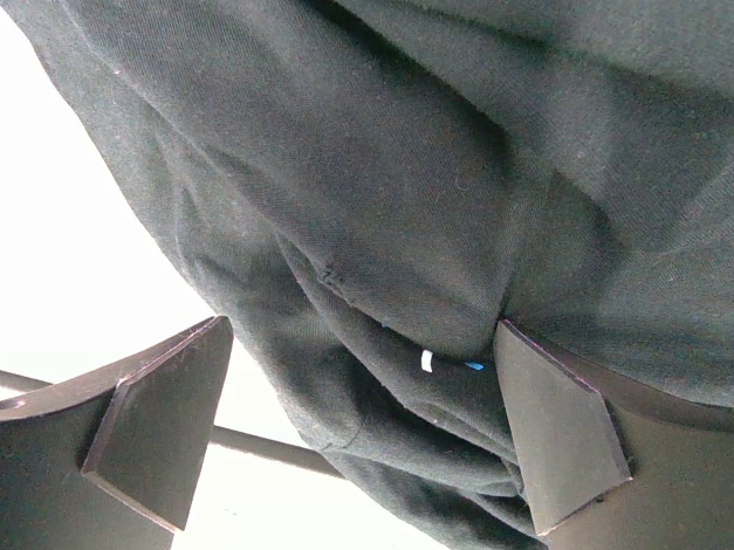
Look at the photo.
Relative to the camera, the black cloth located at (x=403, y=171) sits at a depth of 12.7cm.
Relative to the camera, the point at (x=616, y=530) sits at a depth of 7.8cm.
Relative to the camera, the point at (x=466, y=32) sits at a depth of 11.3cm.
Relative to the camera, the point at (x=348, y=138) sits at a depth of 12.4cm.
